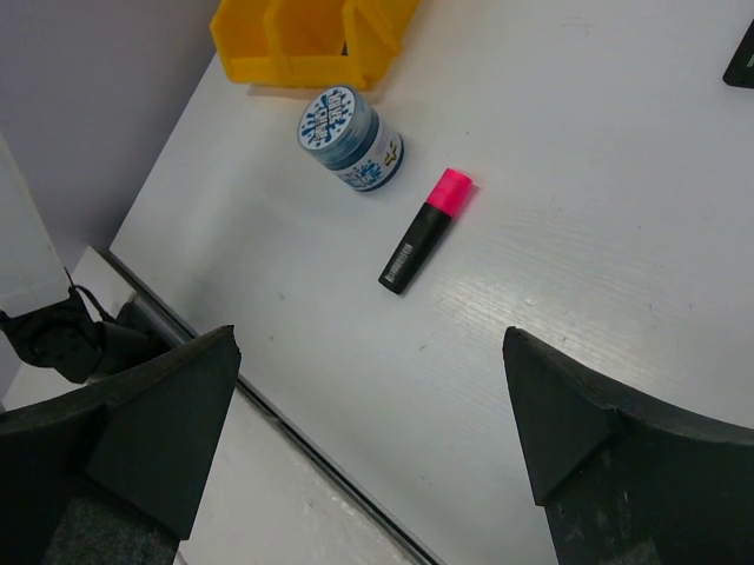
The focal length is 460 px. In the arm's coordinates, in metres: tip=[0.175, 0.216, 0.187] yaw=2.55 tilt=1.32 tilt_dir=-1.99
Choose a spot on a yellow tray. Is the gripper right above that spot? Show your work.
Yellow tray: pixel (273, 41)
Spot straight below the gripper: (539, 402)
Gap right in the image: about -0.208 m
Gap up in the image: about 0.377 m
Image right, in the arm's axes = (cos(yaw), sin(yaw)) = (cos(2.55), sin(2.55)) = (-0.830, 0.558)
Image up, in the arm's axes = (-sin(yaw), cos(yaw)) = (-0.558, -0.830)
Move = gap right * image right + gap up * image up = -0.208 * (-0.830, 0.558) + 0.377 * (-0.558, -0.830) = (-0.038, -0.429) m
Goal = tip + move = (0.175, 0.216) + (-0.038, -0.429) = (0.137, -0.213) m
Length of the move = sqrt((-0.038)^2 + (-0.429)^2) = 0.431 m
Lined up (within 0.02 m)? 0.431 >= 0.02, so no
